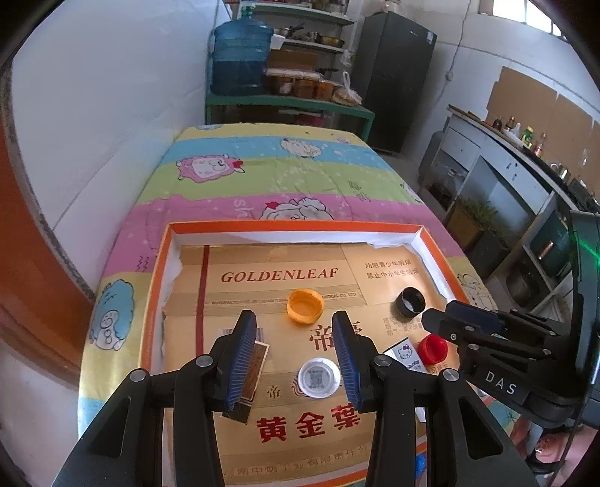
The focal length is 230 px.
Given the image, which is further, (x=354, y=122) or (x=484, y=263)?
(x=354, y=122)

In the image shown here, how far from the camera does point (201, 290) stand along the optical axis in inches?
7.59

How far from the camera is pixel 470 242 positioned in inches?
41.70

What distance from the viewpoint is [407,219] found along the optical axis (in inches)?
13.21

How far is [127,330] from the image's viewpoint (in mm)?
155

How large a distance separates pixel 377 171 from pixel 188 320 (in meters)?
0.45

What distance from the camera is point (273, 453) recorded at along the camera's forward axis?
11.6 centimetres

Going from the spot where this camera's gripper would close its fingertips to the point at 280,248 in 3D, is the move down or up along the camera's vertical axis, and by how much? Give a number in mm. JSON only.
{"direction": "up", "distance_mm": 44}

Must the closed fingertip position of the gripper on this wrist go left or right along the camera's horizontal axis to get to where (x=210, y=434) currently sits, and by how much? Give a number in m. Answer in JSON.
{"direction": "left", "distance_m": 0.023}

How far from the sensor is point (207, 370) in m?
0.07

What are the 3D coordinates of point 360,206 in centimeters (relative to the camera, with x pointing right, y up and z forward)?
(9.7, 7.6, 33.2)

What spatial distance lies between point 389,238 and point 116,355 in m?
0.32

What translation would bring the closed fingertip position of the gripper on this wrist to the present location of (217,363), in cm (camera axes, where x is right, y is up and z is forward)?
(-2.9, -0.5, -5.4)

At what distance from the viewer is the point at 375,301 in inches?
8.38

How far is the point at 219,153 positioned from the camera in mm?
395

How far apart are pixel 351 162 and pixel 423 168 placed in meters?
1.56

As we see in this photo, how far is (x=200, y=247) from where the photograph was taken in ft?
0.74

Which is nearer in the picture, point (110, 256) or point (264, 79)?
point (110, 256)

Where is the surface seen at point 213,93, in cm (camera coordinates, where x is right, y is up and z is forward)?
(-37.5, 74.2, 81.1)

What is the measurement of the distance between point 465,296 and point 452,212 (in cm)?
129.5

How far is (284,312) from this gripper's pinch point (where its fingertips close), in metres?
0.06

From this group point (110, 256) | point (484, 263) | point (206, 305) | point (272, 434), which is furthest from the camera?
point (484, 263)

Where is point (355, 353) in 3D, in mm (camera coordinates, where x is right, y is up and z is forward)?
(24, -39, 85)

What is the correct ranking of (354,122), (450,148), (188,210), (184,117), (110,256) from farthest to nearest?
(354,122), (450,148), (184,117), (188,210), (110,256)

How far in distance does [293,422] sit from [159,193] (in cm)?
32.7

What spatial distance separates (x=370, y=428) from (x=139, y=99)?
1.664 ft

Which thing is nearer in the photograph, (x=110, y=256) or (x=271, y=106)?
(x=110, y=256)
